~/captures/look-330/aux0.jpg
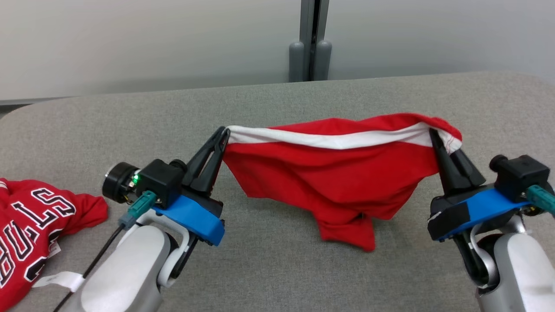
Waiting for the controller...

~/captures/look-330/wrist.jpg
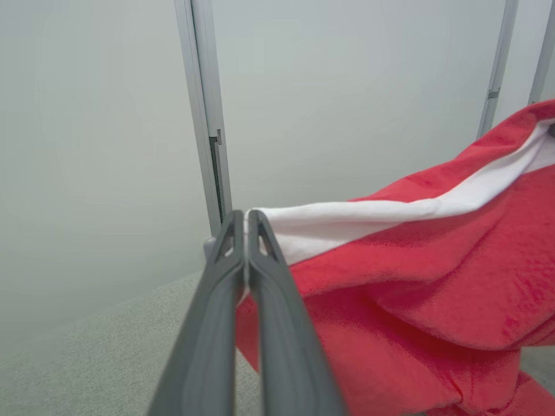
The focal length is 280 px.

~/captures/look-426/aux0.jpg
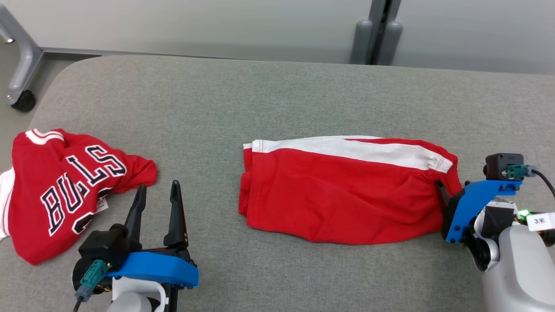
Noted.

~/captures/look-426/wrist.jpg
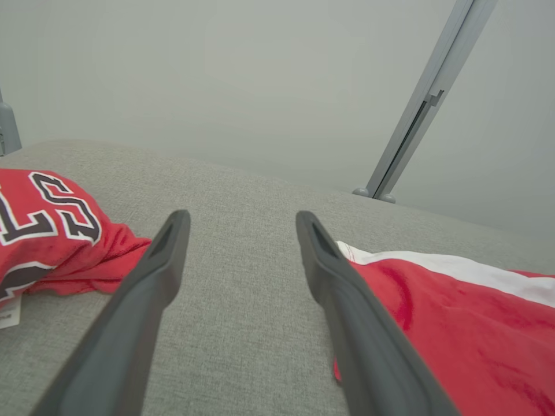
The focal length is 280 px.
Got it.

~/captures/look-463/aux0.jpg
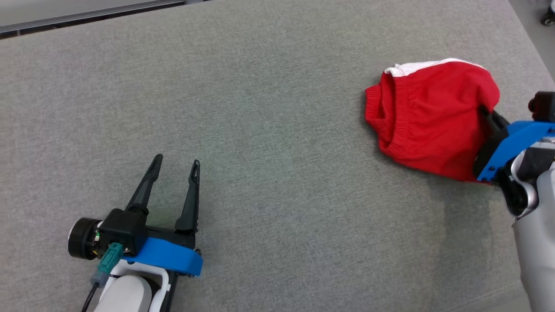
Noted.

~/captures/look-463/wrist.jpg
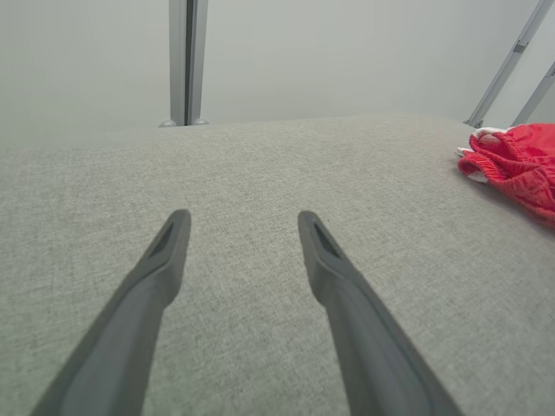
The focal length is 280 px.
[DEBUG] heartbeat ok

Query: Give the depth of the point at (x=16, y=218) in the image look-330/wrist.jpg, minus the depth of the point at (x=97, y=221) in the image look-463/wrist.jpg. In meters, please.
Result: 0.316 metres
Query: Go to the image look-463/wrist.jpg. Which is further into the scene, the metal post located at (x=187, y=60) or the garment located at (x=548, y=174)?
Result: the metal post
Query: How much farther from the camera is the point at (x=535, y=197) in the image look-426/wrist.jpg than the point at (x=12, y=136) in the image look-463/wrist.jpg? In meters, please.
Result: 0.306 metres
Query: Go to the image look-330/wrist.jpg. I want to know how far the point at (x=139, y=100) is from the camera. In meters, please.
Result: about 0.508 metres
